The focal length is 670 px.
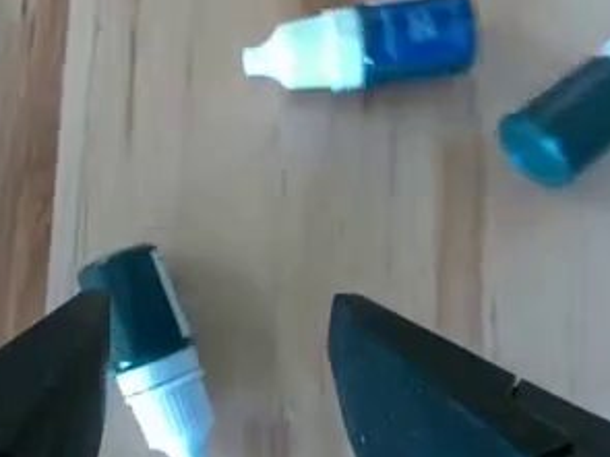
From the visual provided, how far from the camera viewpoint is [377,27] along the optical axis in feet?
0.48

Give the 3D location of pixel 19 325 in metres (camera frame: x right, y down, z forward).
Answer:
(-0.066, 0.023, 0.148)

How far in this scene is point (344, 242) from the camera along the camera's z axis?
15.6 cm

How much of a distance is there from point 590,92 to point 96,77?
0.11 meters

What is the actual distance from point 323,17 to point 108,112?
0.06 metres

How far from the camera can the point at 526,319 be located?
15.6cm

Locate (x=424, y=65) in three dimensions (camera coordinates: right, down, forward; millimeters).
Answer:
(24, -35, 148)

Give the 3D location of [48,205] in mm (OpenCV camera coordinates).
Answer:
(-61, -5, 152)

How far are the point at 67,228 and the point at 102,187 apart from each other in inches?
0.51

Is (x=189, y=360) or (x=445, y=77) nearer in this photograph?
(x=189, y=360)

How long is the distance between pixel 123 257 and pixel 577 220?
0.326 ft

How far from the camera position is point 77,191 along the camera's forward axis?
6.03 inches

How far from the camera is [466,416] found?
0.07m

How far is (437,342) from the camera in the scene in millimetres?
93

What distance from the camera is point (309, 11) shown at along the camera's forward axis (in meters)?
0.16

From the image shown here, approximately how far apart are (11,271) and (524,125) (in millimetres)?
118

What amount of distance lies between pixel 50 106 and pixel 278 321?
0.246 ft

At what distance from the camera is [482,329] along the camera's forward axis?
15.5cm

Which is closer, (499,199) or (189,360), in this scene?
(189,360)

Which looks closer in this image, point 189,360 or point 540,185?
point 189,360

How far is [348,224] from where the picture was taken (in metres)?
0.16
